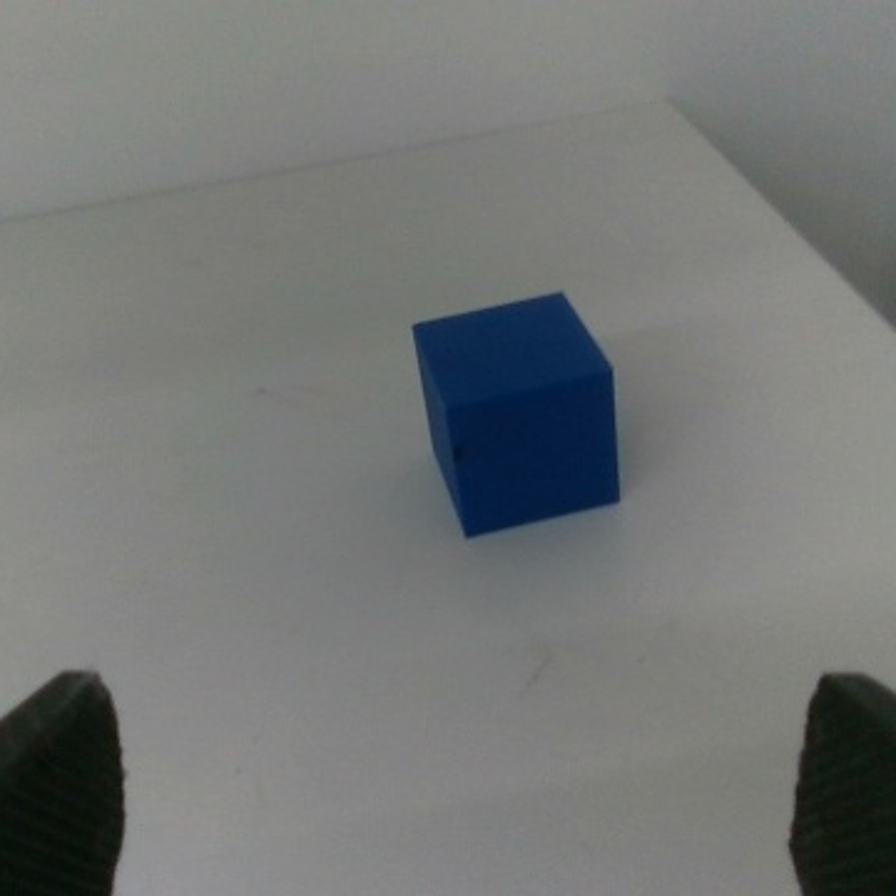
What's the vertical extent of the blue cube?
Approximately 5.1 centimetres.
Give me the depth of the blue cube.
Approximately 32.1 centimetres.
